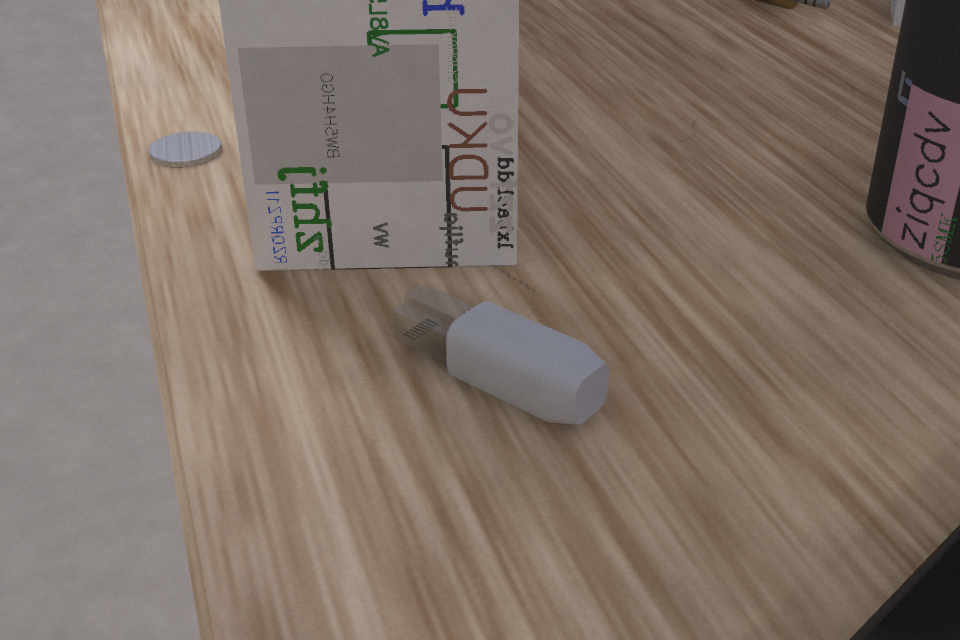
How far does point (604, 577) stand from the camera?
7.15 inches

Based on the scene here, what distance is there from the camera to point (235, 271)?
0.263 m

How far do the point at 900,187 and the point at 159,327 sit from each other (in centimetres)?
16.5

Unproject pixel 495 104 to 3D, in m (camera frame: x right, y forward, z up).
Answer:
(0.003, 0.241, 0.045)

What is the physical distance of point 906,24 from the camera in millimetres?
246

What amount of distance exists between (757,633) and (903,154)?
127 mm

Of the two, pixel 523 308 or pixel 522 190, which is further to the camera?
pixel 522 190

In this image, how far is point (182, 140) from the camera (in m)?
0.319

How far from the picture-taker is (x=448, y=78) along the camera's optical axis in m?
0.238

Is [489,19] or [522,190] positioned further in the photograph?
[522,190]

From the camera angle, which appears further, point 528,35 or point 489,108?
point 528,35

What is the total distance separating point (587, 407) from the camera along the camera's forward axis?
211 millimetres

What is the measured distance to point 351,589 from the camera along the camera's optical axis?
0.590 ft

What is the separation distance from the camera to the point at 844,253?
0.267 metres

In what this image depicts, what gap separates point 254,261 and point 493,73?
70 millimetres

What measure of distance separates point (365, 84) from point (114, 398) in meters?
1.429

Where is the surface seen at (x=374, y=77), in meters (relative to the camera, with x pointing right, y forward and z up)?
(-0.022, 0.237, 0.050)
